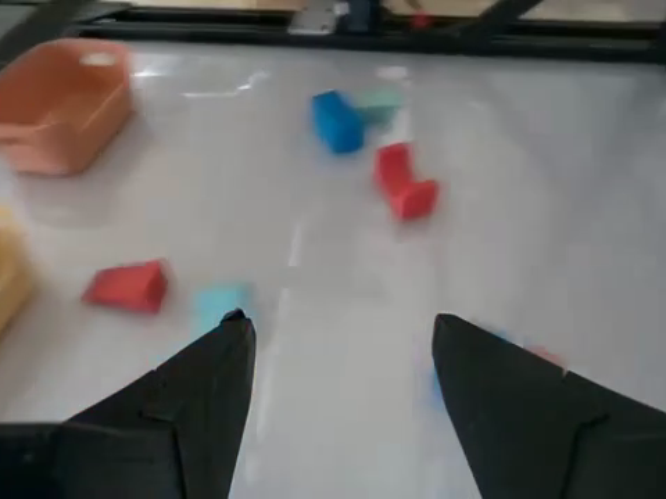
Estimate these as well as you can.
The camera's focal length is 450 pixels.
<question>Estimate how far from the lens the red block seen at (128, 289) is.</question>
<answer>296 millimetres</answer>
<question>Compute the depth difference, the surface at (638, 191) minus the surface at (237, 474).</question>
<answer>159 millimetres</answer>
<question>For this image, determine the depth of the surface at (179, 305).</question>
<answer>313 millimetres</answer>
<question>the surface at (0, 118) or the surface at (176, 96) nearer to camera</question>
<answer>The surface at (0, 118)</answer>
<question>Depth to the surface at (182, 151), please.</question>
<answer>427 millimetres</answer>
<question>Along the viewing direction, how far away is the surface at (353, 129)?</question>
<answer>412 millimetres</answer>
